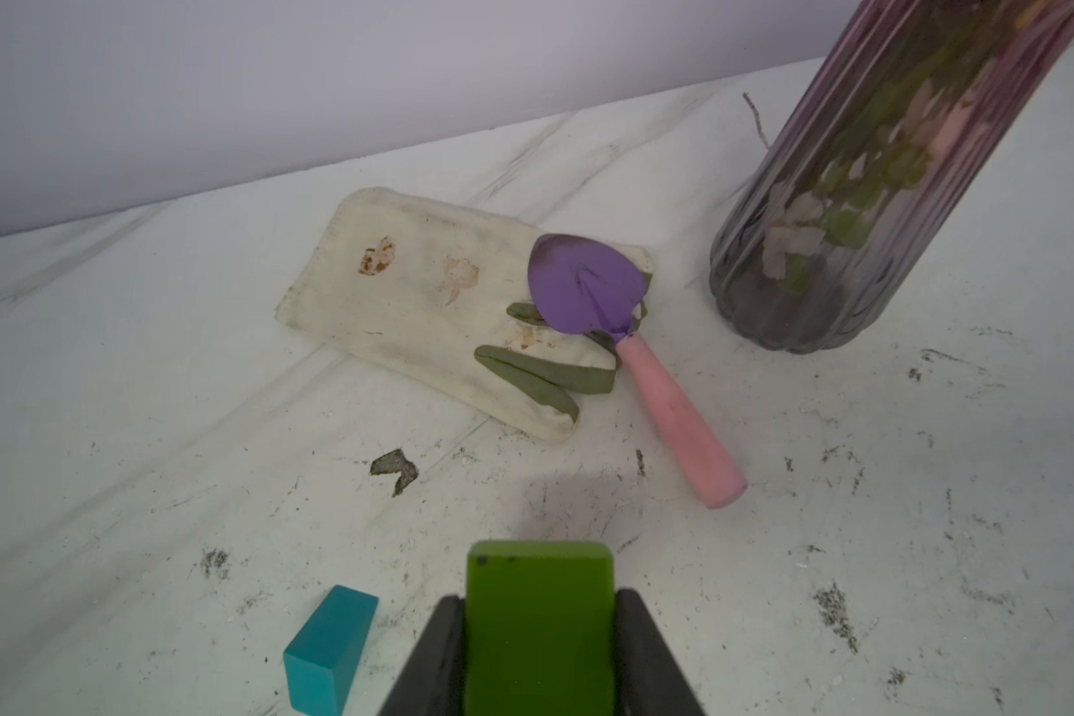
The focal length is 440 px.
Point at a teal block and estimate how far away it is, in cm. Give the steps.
Location: (326, 646)
Opposite edges: (292, 640), (358, 662)
Size in pixels = sqrt((358 - 292)^2 + (662 - 640)^2) = 70 px
Real size: about 3.5 cm
Distance = focal length * real size / size in pixels = 440 * 3.5 / 70 = 22.0 cm
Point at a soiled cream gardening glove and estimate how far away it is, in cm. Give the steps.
Location: (409, 289)
Opposite edges: (429, 382), (503, 216)
Size in pixels = sqrt((503 - 429)^2 + (382 - 216)^2) = 182 px
Real size: about 13.3 cm
Distance = focal length * real size / size in pixels = 440 * 13.3 / 182 = 32.2 cm
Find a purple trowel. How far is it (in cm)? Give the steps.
Location: (588, 286)
Opposite edges: (540, 237), (720, 442)
Size in pixels = sqrt((720 - 540)^2 + (442 - 237)^2) = 273 px
Real size: about 18.2 cm
Distance = focal length * real size / size in pixels = 440 * 18.2 / 273 = 29.3 cm
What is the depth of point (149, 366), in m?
0.340
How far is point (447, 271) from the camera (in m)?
0.325
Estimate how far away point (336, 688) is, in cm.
22.3
